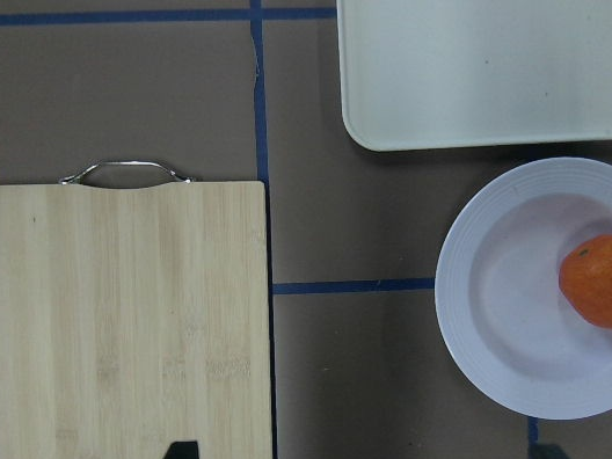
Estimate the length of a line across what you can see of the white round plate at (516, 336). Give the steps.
Physical size ≈ 22.6 cm
Edge pixels: (555, 159), (555, 419)
Size in the image = 419 − 159 = 260 px
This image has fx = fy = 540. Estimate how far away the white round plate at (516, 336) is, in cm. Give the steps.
Distance from the camera = focal length × physical size / size in the image = 540 × 22.6 / 260 = 46.9 cm
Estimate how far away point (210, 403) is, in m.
0.487
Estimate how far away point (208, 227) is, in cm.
48.1
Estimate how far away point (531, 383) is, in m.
0.474
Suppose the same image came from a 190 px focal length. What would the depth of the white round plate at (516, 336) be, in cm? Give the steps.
Distance from the camera = focal length × physical size / size in the image = 190 × 22.6 / 260 = 16.5 cm
